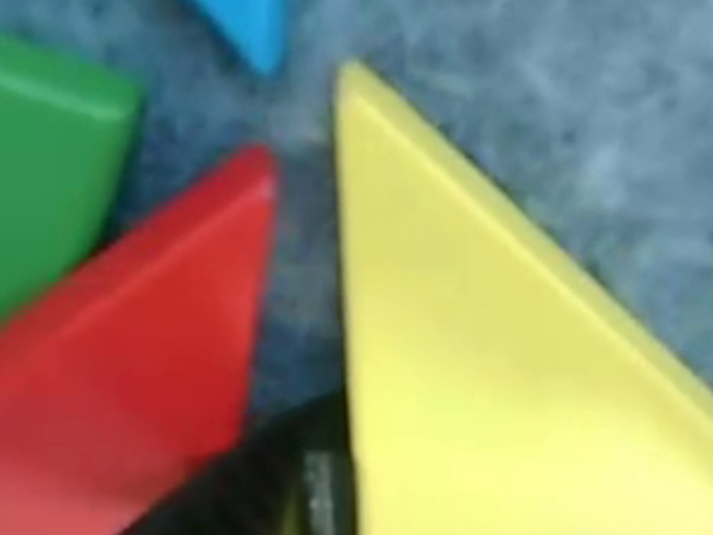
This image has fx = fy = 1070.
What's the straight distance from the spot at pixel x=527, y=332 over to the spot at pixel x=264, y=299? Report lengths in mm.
27 millimetres

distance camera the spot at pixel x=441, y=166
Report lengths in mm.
93 millimetres

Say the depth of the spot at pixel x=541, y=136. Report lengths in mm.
95 millimetres

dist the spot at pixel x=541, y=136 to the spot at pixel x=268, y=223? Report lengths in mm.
26 millimetres

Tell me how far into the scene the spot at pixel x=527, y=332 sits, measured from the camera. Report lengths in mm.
99 millimetres

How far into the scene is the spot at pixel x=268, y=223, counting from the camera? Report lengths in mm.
99 millimetres

